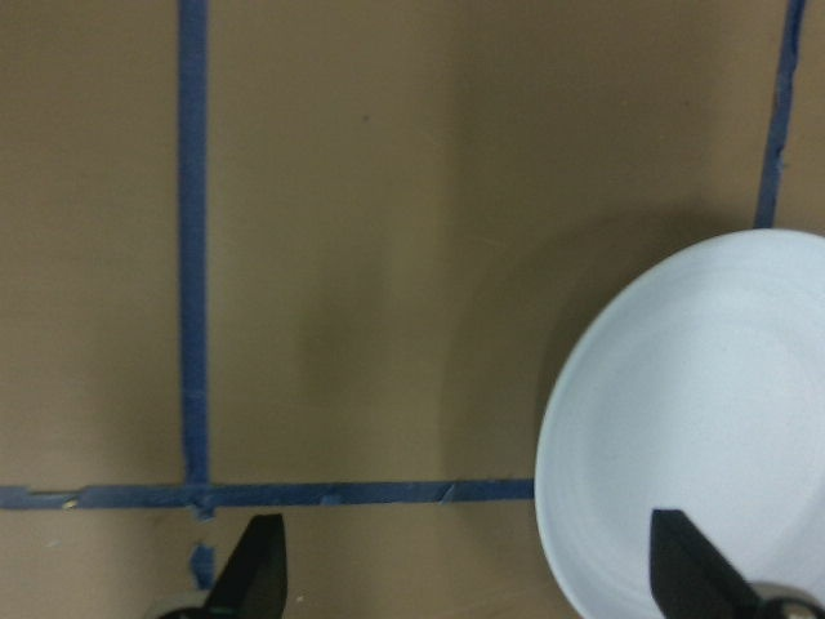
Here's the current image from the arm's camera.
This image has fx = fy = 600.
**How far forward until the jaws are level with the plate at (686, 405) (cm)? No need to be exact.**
~11 centimetres

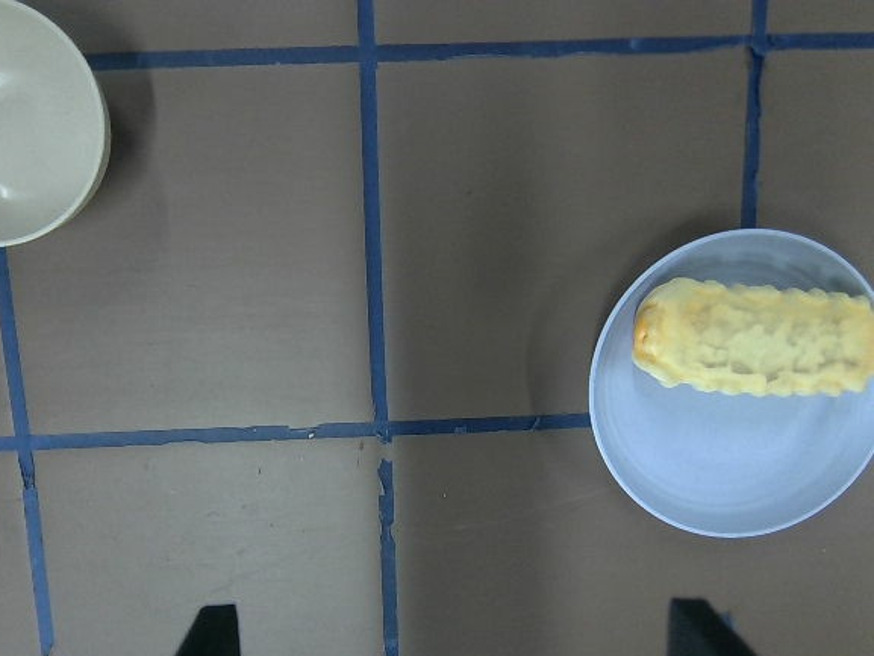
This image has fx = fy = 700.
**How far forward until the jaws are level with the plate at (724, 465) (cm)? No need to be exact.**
~32 centimetres

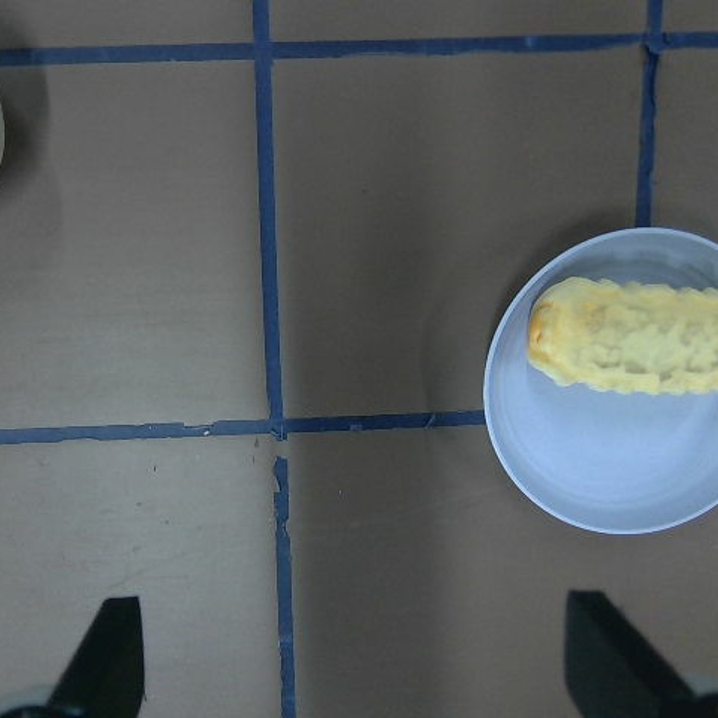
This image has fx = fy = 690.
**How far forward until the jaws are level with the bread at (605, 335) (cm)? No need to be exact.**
~26 centimetres

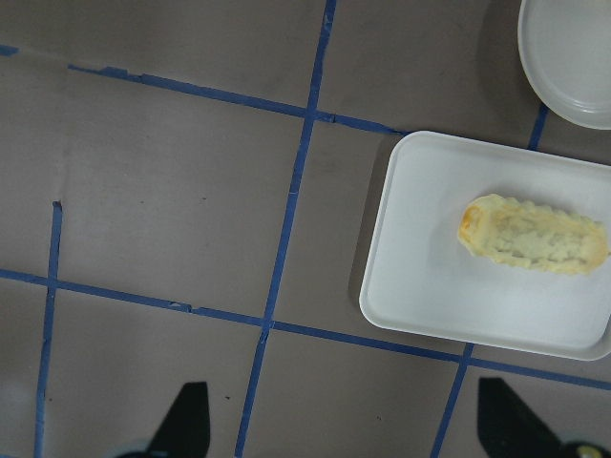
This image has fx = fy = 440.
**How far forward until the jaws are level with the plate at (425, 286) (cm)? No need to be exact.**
~34 centimetres

